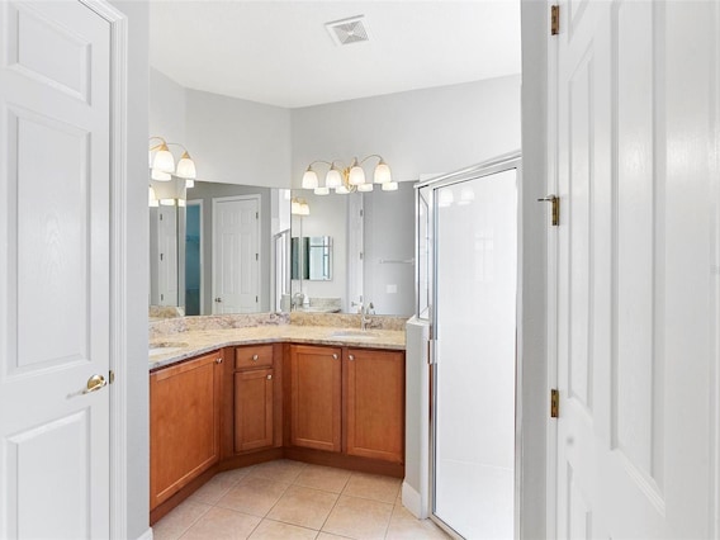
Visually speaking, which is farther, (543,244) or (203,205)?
(203,205)

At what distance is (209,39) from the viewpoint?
8.54ft

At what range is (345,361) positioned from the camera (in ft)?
9.42

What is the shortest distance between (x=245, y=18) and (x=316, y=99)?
118 cm

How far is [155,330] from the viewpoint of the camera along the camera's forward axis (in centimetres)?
296

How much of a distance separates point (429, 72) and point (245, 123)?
1582mm

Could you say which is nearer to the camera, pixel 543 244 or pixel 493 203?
pixel 543 244

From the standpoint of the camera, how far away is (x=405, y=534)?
2195 millimetres

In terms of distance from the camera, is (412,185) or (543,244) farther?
(412,185)

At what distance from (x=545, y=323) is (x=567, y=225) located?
349 millimetres

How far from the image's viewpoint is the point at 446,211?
7.46 feet

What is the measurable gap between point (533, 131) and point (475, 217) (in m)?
0.82

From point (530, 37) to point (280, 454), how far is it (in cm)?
295

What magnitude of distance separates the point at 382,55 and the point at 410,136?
73cm

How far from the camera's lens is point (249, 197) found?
3.53m

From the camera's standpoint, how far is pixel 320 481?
9.06 feet

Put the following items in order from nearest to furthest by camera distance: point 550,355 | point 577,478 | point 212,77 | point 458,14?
point 577,478 → point 550,355 → point 458,14 → point 212,77

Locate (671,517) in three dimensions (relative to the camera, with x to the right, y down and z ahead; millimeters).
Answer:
(416, 332, 567)

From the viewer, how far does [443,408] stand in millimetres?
2286

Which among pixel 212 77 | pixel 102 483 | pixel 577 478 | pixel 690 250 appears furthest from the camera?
pixel 212 77

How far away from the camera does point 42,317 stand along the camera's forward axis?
57.1 inches

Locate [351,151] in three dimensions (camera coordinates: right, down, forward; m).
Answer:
(-0.07, -1.01, 3.56)

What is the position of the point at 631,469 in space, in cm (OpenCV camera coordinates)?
(47, 34, 73)
